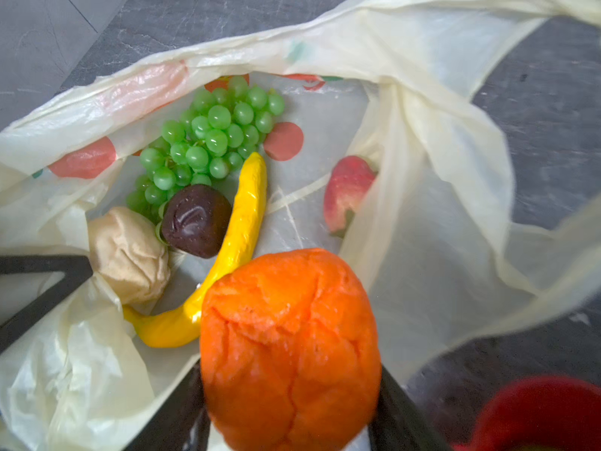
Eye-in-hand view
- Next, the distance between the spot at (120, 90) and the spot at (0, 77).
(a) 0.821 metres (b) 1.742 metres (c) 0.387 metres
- (c)
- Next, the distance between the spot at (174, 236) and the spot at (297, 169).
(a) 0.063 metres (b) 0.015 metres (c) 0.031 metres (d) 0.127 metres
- (d)
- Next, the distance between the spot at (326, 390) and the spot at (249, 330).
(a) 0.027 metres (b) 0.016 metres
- (a)
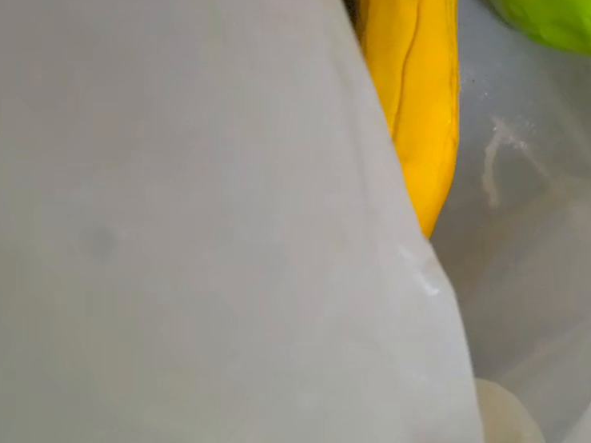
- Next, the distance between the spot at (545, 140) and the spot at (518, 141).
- 0.008 metres.
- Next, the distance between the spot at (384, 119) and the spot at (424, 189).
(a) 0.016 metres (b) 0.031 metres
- (a)
